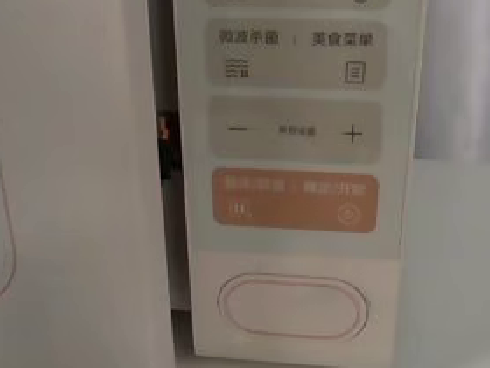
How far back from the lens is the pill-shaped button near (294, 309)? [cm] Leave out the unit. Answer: 26.4
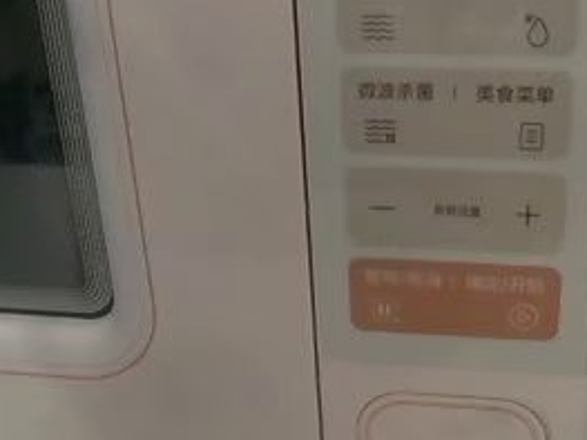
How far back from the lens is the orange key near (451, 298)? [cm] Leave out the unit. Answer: 24.3
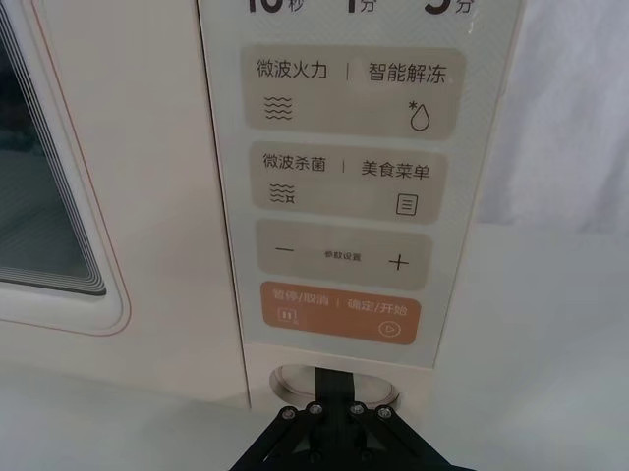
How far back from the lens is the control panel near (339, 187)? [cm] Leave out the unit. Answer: 11.7
